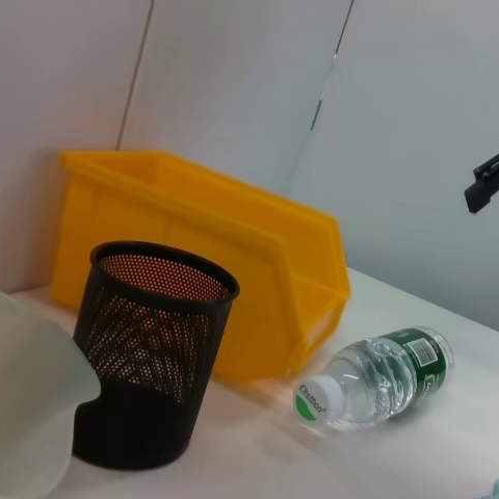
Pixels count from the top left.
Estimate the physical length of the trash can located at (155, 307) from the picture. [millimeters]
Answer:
around 129 millimetres
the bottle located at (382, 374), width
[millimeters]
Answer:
around 58 millimetres
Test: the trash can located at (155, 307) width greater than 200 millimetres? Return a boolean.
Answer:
false
